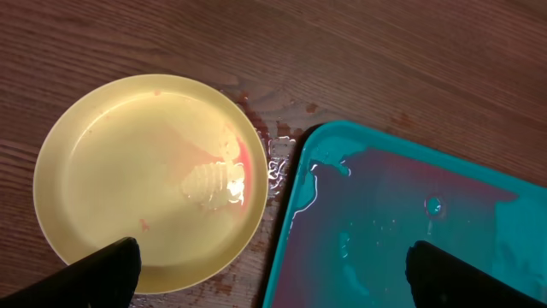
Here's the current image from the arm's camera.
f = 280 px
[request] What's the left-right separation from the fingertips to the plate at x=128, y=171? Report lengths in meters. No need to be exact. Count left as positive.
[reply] 0.13
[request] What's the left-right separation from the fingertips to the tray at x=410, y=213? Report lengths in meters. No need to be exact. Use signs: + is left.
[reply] -0.16
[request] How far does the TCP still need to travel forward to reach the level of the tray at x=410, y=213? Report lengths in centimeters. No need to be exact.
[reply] 19
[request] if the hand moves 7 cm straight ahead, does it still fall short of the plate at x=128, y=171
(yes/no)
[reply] Yes.
